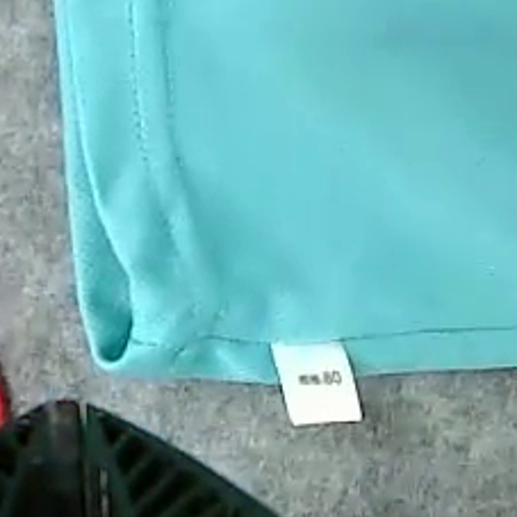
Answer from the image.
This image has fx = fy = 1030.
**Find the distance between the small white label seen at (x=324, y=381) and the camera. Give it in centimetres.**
21.4

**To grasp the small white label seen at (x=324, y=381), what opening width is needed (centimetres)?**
1.5

